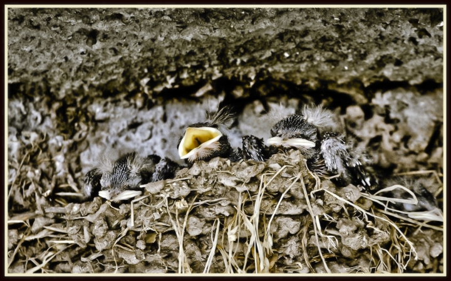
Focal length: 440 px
Depth estimate for the nest of mud pellets at x=229, y=225, please. Report lengths in mm. No need to be exact.
133 mm

distance from camera to the bird nestled in nest at x=319, y=146? Report lengths in mm. No need to be exact.
138 mm

